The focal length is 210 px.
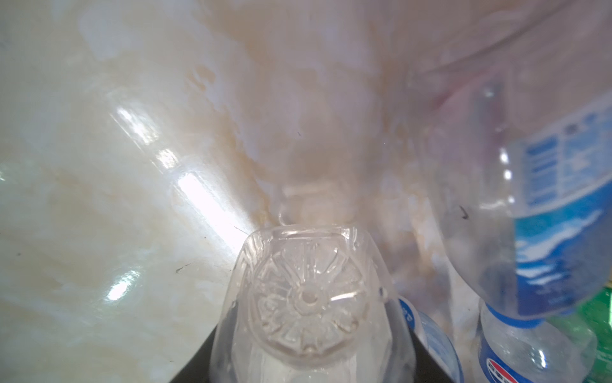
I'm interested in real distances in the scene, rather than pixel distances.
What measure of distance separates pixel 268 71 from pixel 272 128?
0.069 feet

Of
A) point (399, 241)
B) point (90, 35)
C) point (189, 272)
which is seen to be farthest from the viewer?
point (399, 241)

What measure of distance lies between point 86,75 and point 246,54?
56 millimetres

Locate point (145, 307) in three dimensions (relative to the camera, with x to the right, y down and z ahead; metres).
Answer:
(-0.094, 0.067, 0.122)

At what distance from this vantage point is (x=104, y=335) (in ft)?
0.409

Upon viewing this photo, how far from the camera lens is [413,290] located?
164 mm

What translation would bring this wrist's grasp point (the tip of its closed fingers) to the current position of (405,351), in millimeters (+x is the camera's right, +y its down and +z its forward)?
(32, 1, -24)

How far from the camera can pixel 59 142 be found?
0.081m

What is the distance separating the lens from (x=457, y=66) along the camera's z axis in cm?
9.8

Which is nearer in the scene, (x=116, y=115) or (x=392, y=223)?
(x=116, y=115)

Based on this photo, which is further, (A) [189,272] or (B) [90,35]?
(A) [189,272]

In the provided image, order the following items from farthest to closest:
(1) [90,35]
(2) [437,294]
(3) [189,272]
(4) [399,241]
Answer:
(2) [437,294] > (4) [399,241] > (3) [189,272] > (1) [90,35]

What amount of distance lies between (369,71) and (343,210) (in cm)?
6.6

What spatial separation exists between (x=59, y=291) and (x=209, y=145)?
4.21 inches

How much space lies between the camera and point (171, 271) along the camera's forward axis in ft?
0.377

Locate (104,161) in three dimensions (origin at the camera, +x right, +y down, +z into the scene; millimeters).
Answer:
(-84, -8, 87)

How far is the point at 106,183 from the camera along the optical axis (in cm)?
9.0

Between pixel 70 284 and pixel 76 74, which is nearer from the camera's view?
pixel 76 74

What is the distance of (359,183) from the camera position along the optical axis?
11.4 cm

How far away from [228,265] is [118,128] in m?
0.079

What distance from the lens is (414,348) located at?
6.4cm

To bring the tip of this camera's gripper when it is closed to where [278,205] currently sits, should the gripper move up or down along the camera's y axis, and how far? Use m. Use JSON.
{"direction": "up", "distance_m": 0.040}

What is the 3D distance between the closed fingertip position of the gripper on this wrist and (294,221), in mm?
39

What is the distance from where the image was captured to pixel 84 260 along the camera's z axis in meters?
0.103

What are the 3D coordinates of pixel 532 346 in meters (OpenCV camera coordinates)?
(0.158, 0.110, 0.152)

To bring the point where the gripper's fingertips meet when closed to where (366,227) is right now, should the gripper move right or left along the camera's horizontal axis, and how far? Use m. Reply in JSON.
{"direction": "right", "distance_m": 0.035}

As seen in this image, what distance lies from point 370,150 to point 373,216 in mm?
39
